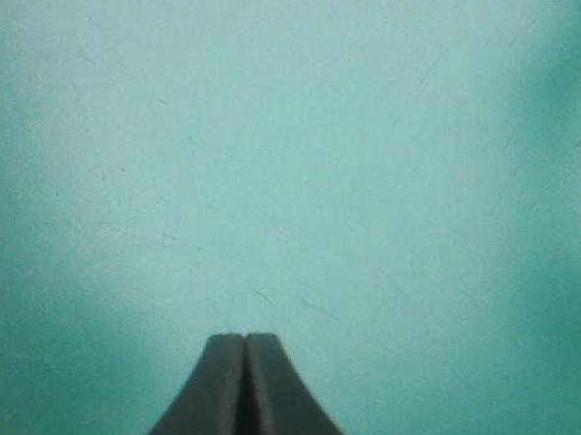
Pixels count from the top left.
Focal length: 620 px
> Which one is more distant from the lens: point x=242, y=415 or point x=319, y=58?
For point x=242, y=415 versus point x=319, y=58, the deeper object is point x=319, y=58.
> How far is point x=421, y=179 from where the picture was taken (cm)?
The z-distance from the camera to point x=421, y=179 is 38.5 cm.
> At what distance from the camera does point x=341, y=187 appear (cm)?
Looking through the camera, point x=341, y=187 is about 36.8 cm away.
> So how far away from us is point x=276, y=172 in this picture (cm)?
Point x=276, y=172 lies at roughly 35.8 cm from the camera.
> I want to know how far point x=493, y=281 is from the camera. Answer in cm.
Along the camera's viewing axis, point x=493, y=281 is 38.8 cm out.
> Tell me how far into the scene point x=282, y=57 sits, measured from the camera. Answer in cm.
From the lens, point x=282, y=57 is about 37.1 cm away.
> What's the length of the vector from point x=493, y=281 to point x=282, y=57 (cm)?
distance from point x=493, y=281 to point x=282, y=57 is roughly 18.6 cm
